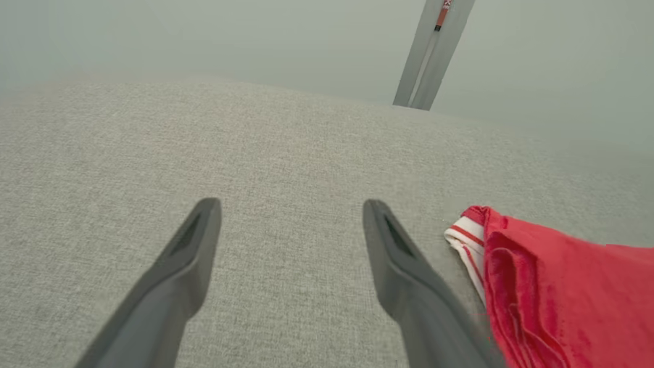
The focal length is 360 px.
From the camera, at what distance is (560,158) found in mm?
388

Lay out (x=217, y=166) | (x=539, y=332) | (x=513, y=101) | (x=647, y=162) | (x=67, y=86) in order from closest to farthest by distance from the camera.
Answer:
(x=539, y=332)
(x=217, y=166)
(x=67, y=86)
(x=647, y=162)
(x=513, y=101)

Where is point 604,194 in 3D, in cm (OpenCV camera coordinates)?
(24.4, 1.0, 33.7)

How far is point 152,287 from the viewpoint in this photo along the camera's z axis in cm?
6.7

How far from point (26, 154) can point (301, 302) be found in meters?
0.239

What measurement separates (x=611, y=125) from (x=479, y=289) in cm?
76.6

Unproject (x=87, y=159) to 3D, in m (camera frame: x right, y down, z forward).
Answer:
(-0.181, -0.019, 0.245)

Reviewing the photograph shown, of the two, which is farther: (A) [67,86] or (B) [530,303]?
(A) [67,86]

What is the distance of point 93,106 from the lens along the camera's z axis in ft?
1.019

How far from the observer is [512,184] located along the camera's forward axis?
32.1 centimetres

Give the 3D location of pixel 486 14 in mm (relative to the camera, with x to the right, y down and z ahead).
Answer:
(277, -299, 657)

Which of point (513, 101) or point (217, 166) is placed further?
point (513, 101)

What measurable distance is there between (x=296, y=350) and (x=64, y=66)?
836mm

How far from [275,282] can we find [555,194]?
0.259 m

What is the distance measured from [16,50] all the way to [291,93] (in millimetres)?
704

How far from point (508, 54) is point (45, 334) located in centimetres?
78.7

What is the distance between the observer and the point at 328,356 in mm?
171

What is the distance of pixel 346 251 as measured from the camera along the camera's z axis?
222 mm

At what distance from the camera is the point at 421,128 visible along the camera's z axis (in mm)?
388

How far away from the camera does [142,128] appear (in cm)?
28.9

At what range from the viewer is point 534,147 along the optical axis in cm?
40.0

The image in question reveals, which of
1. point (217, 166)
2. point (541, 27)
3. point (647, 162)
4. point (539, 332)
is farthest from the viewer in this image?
point (541, 27)

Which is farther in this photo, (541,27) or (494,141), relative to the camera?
(541,27)
